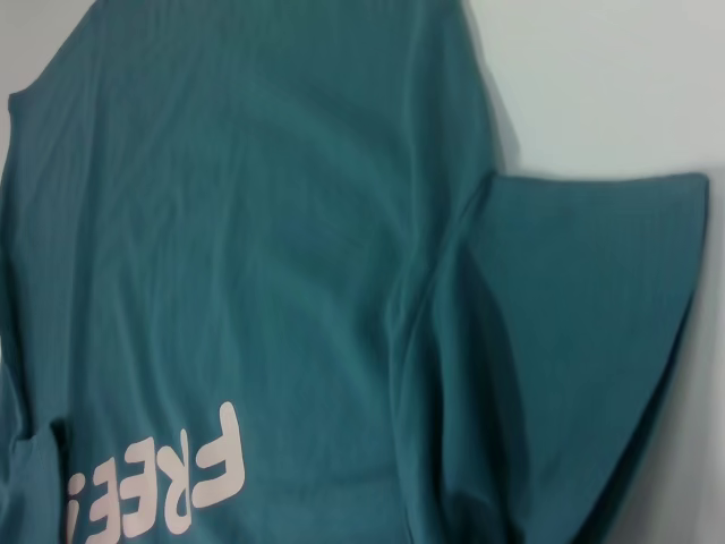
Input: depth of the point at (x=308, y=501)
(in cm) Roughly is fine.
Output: 29 cm
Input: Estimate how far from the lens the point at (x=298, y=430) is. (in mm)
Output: 309 mm
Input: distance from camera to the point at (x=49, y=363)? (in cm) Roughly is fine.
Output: 52 cm
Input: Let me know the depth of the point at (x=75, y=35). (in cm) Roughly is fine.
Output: 68 cm
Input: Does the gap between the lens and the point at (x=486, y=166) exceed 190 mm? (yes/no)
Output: yes
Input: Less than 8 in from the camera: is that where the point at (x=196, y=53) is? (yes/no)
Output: no
